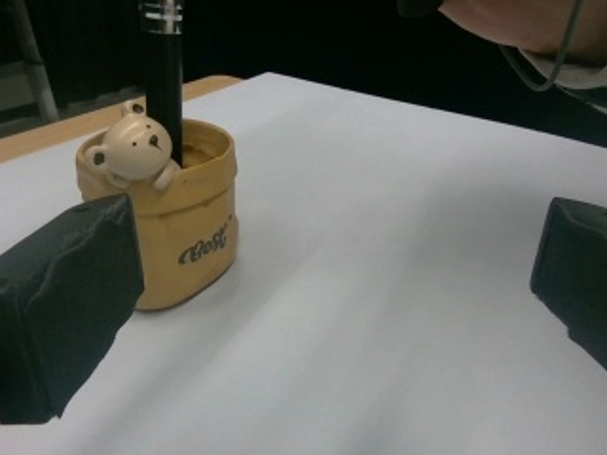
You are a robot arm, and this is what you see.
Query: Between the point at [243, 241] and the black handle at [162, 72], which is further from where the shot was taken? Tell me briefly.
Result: The point at [243, 241] is the more distant one.
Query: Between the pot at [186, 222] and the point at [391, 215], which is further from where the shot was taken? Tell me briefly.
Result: The point at [391, 215] is the more distant one.
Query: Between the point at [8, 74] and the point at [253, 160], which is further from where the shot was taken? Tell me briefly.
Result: The point at [8, 74] is the more distant one.
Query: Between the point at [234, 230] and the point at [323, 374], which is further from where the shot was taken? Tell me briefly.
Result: The point at [234, 230] is the more distant one.
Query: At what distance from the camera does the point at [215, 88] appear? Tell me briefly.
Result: 60.1 cm, roughly.
